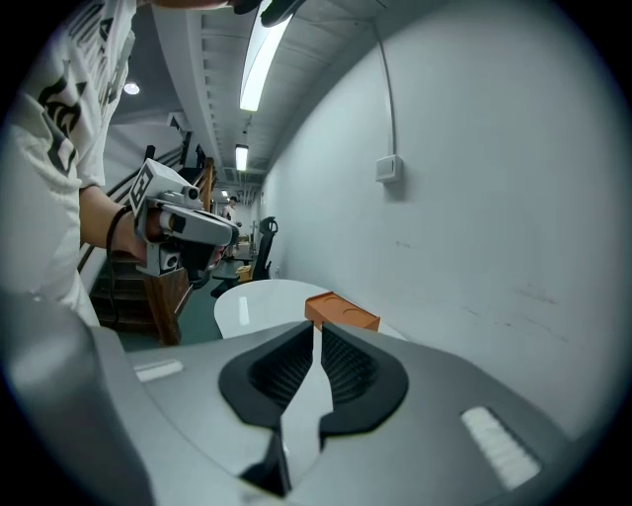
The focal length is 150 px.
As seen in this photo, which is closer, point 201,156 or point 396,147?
point 396,147

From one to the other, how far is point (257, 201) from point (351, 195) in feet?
11.246

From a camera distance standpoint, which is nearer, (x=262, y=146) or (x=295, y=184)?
(x=295, y=184)

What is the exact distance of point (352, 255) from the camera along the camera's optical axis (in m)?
0.745

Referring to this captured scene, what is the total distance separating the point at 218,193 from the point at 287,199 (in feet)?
11.972

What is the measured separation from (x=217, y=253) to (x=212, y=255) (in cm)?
1.1

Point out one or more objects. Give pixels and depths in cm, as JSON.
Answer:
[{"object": "orange box", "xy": [342, 313], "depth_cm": 49.7}]

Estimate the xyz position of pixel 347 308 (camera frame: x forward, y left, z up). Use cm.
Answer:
(53.1, -11.2, -22.2)

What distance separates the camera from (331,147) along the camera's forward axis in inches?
34.62

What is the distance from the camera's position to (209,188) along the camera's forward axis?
8.493 feet

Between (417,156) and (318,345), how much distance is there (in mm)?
721

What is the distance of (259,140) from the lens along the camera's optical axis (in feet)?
7.966

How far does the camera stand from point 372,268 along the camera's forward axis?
62.2cm

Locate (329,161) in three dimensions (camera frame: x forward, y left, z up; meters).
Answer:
(0.912, -0.081, 0.589)

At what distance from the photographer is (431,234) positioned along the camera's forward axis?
40.4 cm

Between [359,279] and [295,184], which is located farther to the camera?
[295,184]

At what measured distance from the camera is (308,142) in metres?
1.201

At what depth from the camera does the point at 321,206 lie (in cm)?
101.5
